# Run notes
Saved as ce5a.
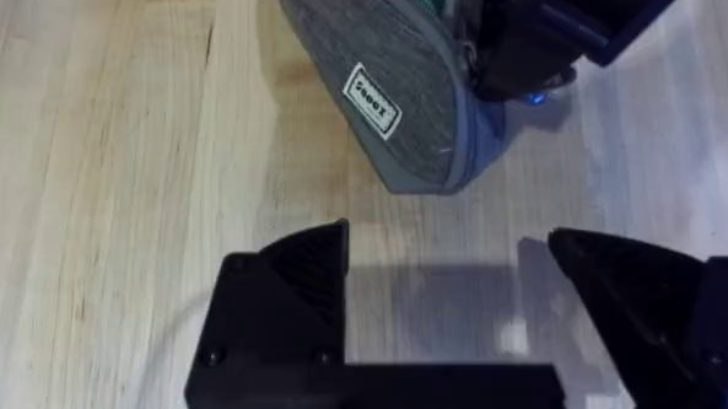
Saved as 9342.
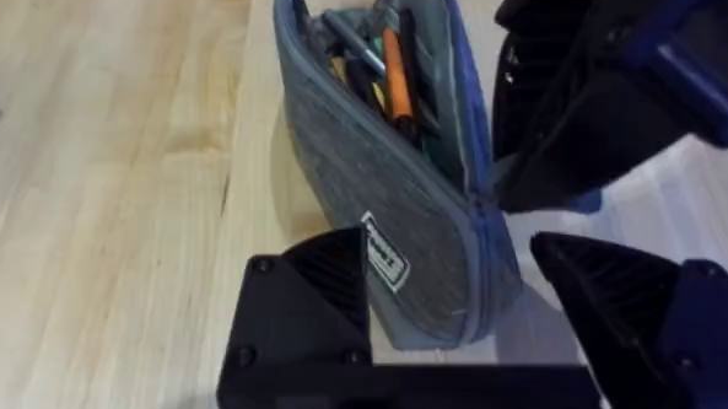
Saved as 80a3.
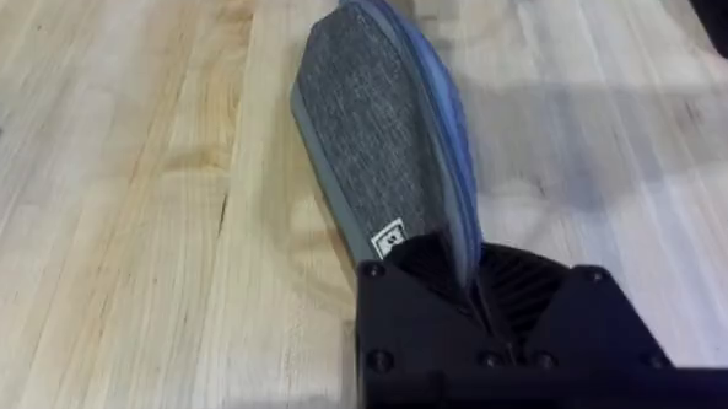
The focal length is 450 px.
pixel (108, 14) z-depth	38 cm
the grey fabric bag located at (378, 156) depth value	22 cm
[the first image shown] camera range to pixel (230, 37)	29 cm
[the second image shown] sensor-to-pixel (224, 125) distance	31 cm
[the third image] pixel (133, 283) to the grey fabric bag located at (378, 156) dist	17 cm
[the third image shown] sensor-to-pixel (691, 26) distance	38 cm
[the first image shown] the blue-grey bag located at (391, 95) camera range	22 cm
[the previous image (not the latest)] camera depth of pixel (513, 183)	14 cm
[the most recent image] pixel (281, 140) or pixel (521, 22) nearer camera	Pixel (281, 140)
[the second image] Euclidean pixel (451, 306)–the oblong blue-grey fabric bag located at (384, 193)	6 cm
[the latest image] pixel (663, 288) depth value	27 cm
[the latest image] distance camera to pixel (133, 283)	27 cm
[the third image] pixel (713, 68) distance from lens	36 cm
